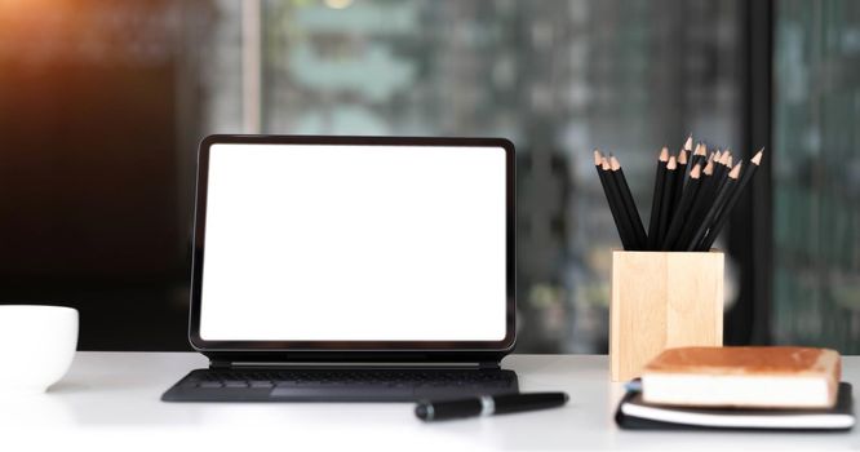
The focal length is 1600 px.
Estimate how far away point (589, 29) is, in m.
1.82
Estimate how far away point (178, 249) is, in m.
1.78
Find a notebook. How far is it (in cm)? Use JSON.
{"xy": [734, 416], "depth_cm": 115.8}
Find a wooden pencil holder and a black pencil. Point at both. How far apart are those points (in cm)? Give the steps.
Wooden pencil holder: pixel (663, 305), depth ≈ 136.4 cm
Black pencil: pixel (657, 199), depth ≈ 139.1 cm
Offset in the image plane ≈ 9.1 cm
Depth offset = 139.1 - 136.4 = 2.7 cm
Distance = √(offset in the image plane² + depth offset²) = √(9.1² + 2.7²) = 9.5 cm
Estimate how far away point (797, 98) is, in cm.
181.9
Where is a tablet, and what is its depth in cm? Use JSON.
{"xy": [353, 244], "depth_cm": 141.8}
